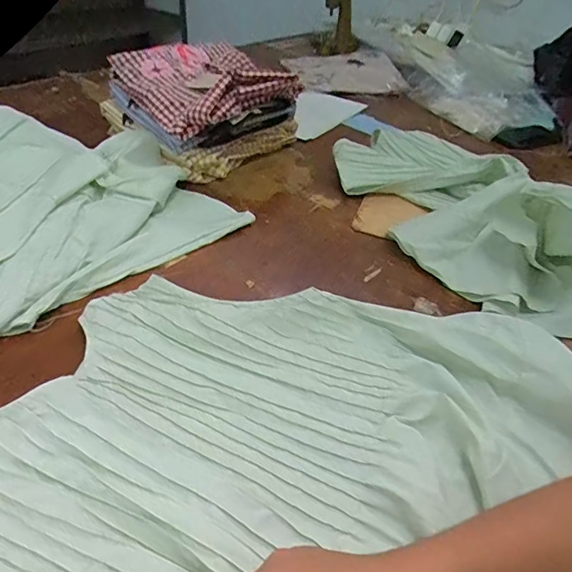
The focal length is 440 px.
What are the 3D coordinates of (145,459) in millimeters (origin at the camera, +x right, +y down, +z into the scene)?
(-117, 144, 364)

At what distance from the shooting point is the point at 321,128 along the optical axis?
1.151 metres

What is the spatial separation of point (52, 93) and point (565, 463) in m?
1.146

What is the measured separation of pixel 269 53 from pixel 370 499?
131.8cm

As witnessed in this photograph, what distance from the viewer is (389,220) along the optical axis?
2.282 feet

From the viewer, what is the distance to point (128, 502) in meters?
0.342

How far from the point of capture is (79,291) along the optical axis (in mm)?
519

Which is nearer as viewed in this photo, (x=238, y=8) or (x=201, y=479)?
(x=201, y=479)

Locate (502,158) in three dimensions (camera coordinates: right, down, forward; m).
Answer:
(0.324, -0.191, 0.657)

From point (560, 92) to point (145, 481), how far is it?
1159 mm

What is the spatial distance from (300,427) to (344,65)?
3.324 feet

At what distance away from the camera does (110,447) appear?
0.369 meters

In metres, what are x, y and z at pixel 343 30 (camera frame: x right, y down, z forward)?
(0.173, -0.774, 1.327)

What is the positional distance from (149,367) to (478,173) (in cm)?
56.7

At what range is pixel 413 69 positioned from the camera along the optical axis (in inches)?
44.39

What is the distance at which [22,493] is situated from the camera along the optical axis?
1.137 ft

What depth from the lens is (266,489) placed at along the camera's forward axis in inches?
14.16

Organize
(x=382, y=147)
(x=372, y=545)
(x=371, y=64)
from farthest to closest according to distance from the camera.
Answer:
(x=371, y=64), (x=382, y=147), (x=372, y=545)

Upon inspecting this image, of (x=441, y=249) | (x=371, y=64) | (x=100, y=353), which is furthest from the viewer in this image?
(x=371, y=64)

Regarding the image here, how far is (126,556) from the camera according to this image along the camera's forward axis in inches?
12.60

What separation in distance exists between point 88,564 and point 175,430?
11.2 cm

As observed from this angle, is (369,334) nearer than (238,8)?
Yes
